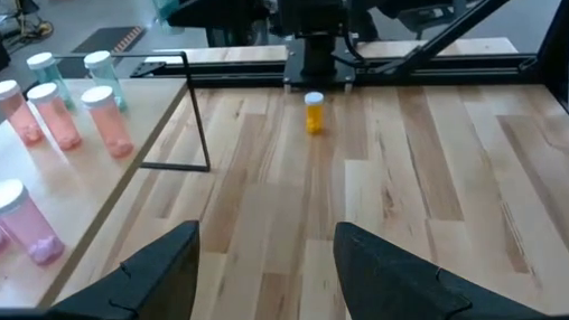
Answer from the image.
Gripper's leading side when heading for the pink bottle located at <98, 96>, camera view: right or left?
left

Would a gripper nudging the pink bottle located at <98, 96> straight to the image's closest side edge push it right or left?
left

